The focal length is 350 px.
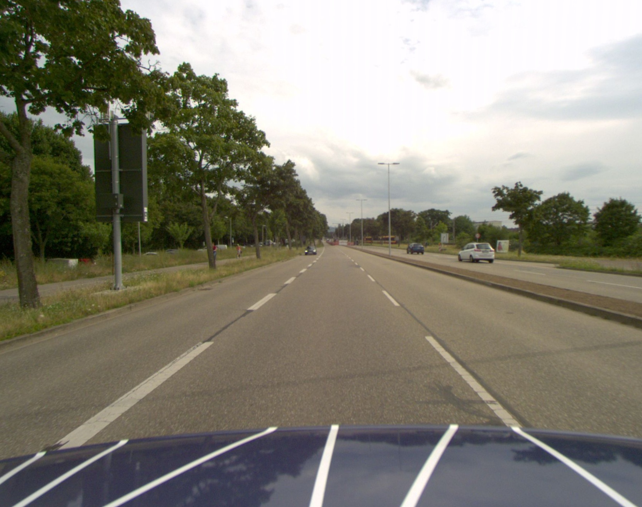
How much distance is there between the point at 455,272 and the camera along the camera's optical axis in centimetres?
1483

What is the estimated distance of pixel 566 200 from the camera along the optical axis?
62.6 m

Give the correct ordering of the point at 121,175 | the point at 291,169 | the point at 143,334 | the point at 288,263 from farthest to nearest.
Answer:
1. the point at 288,263
2. the point at 291,169
3. the point at 121,175
4. the point at 143,334

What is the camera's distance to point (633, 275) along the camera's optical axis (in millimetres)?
15375

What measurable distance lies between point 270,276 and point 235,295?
21.9 feet

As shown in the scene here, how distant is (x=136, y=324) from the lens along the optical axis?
27.7ft

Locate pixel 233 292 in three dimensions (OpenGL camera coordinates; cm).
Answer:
(-327, -146, -1352)

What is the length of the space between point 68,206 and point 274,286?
27.7m

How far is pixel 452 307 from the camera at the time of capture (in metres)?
8.12

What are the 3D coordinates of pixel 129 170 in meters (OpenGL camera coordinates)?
(-6.04, 2.63, -11.43)

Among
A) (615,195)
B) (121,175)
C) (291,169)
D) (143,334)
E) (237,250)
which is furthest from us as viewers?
(615,195)

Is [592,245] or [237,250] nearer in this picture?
[237,250]

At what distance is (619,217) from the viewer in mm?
55590

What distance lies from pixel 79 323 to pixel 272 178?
23.5 metres

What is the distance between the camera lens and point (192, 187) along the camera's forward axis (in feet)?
67.4

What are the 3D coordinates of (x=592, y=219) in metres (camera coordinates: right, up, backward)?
(50.40, 6.38, -62.82)

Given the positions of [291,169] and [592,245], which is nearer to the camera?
[291,169]

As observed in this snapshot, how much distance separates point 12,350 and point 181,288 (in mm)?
6790

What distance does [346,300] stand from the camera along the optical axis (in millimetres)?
10555

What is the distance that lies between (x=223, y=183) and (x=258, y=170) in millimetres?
2586

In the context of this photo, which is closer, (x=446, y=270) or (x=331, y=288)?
(x=331, y=288)

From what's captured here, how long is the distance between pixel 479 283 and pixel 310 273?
10487mm

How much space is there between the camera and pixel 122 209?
11540 mm
